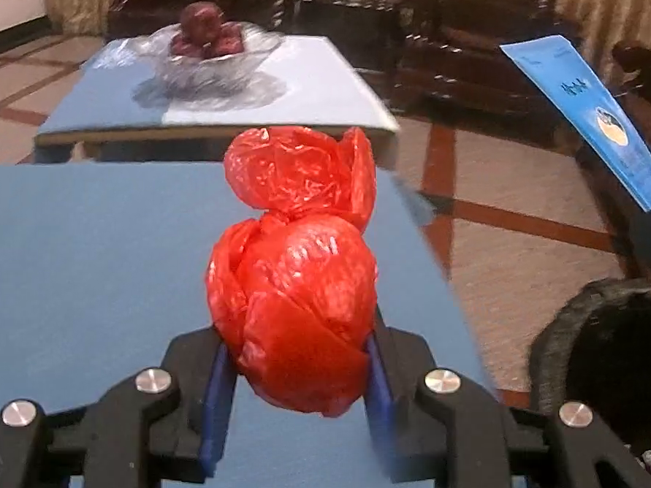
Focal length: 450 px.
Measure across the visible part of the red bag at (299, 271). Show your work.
Actual size ≈ 3.8 cm
Endpoints: (208, 269), (376, 273)
Apparent size = √((376 − 208)² + (273 − 269)²) = 168 px
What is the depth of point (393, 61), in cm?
203.8
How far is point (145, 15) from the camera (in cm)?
214.7
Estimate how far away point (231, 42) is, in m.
0.718
